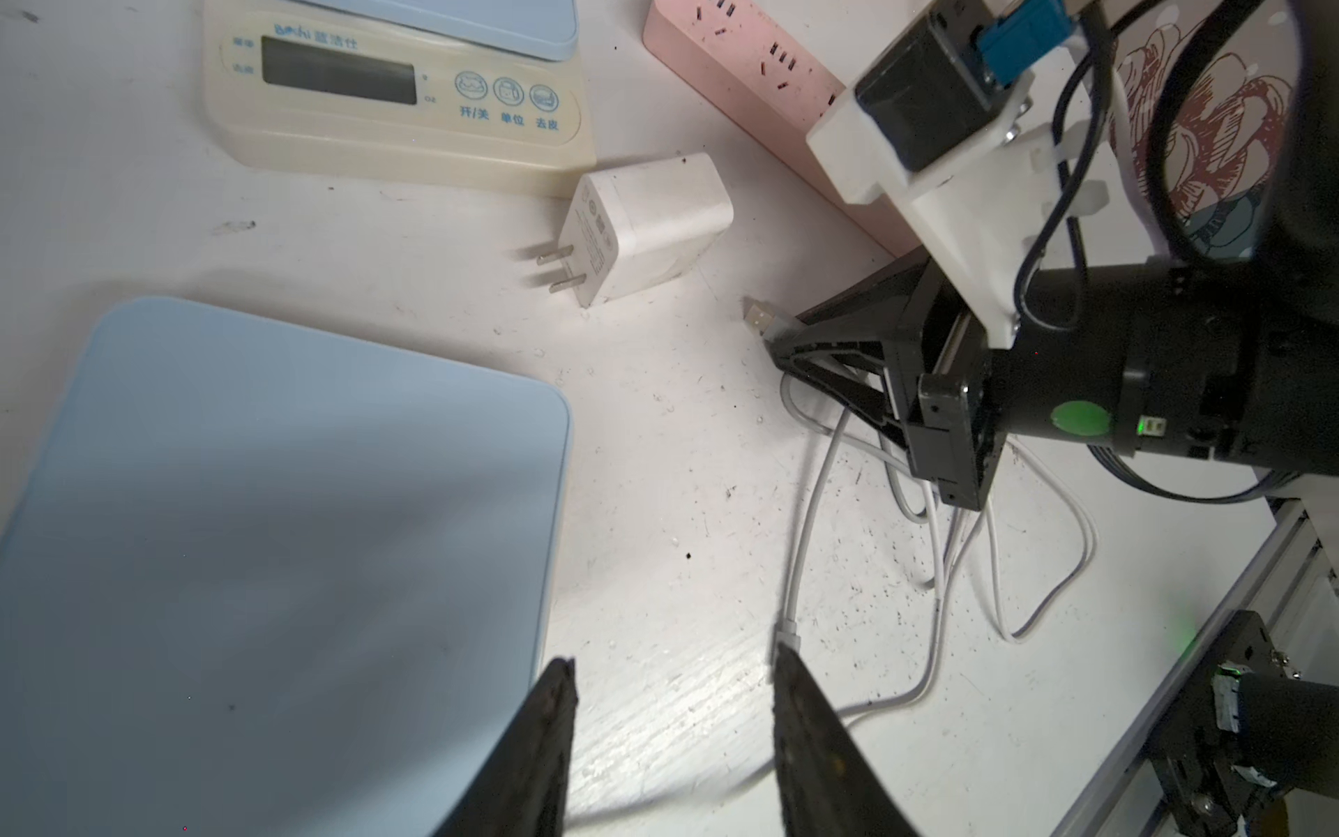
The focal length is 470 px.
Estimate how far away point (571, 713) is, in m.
0.097
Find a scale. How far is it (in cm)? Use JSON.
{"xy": [332, 91], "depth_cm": 17.0}
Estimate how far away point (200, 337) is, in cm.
12.7
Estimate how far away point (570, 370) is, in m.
0.203
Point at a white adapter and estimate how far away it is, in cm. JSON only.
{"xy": [648, 213], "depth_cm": 17.2}
